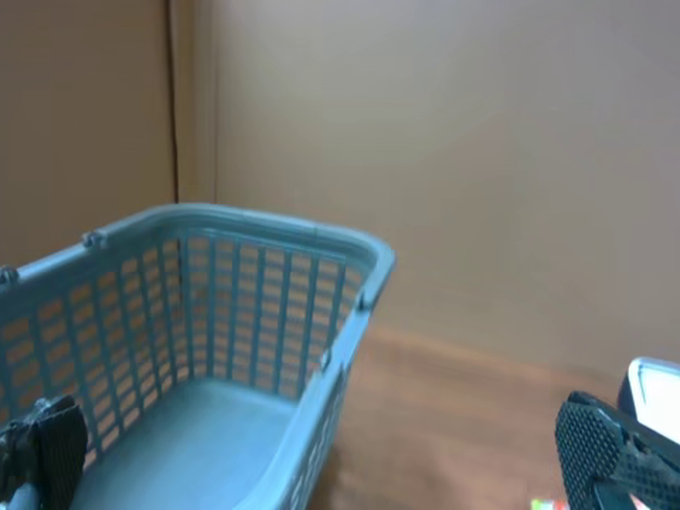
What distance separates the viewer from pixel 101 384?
0.48 m

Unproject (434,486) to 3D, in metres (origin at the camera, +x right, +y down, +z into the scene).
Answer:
(0.115, 0.284, 0.565)

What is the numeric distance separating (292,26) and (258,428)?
63.3 centimetres

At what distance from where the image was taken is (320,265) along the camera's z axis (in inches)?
21.76

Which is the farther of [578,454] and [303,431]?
[303,431]

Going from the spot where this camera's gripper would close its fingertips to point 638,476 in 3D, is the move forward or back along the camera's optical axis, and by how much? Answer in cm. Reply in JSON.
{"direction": "back", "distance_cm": 2.4}

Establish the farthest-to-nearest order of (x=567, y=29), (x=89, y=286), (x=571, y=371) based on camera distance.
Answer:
(x=571, y=371)
(x=567, y=29)
(x=89, y=286)

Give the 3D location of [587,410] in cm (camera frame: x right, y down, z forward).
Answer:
(4.6, 2.9, 8.6)

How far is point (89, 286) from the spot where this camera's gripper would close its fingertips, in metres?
0.43

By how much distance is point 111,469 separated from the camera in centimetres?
48.7

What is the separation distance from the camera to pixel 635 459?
0.07 m

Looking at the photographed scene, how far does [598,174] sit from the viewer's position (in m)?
0.70

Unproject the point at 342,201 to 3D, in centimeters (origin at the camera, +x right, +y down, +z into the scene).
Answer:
(0.3, -9.7, 84.6)

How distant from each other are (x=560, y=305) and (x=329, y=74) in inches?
21.63

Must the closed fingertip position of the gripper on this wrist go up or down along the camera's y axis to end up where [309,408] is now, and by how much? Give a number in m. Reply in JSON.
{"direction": "down", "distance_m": 0.055}

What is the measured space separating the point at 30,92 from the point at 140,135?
202 mm

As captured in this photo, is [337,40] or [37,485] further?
[337,40]

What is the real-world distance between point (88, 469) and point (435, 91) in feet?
2.27

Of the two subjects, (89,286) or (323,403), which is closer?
(323,403)

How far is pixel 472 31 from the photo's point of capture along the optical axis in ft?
2.25

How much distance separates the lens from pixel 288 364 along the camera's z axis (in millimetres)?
602

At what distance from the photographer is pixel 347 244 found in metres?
0.54

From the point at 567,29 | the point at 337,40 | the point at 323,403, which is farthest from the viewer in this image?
the point at 337,40

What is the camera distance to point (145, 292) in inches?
21.12

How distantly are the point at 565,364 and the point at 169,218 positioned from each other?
0.70m

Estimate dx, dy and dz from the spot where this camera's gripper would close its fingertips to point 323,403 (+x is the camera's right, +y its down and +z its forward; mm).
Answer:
(-6, 54, 178)

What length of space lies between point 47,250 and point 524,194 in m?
0.71
